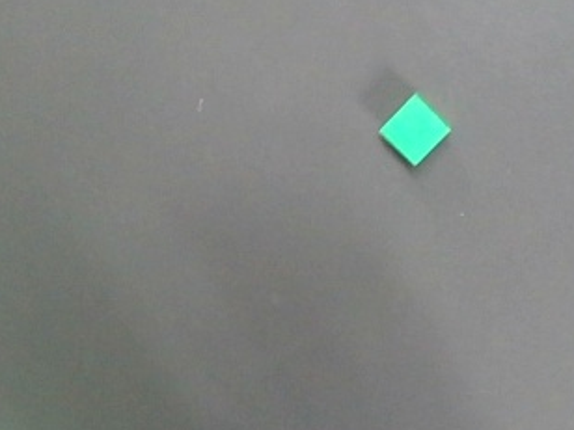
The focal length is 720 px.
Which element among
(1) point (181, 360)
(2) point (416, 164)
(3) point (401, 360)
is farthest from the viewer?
(1) point (181, 360)

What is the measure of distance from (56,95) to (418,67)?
0.276m

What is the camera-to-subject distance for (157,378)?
24.25 inches

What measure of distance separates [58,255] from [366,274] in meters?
0.250

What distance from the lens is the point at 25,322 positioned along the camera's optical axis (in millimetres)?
629

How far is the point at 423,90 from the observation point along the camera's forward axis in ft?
1.710

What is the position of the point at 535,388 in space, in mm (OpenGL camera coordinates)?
(198, -138, -552)

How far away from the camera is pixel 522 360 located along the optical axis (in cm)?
54.9

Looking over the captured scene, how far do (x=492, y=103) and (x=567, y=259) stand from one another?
13.2 centimetres

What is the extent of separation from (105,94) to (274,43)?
0.137 meters

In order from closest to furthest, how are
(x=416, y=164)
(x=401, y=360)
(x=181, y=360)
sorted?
(x=416, y=164), (x=401, y=360), (x=181, y=360)

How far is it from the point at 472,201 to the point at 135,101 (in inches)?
10.47

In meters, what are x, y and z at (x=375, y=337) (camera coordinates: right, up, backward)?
(0.071, -0.098, -0.570)

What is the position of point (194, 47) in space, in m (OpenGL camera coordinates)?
(-0.066, 0.123, -0.549)

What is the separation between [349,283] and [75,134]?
241mm

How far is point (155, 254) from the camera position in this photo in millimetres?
592

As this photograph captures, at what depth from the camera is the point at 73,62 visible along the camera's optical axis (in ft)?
1.871

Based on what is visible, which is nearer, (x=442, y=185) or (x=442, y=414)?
(x=442, y=185)

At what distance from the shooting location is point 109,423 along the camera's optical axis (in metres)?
0.635

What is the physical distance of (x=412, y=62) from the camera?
519mm

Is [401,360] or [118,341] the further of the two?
[118,341]

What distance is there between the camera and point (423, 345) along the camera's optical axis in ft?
1.848

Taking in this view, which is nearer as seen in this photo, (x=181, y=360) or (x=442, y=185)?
(x=442, y=185)
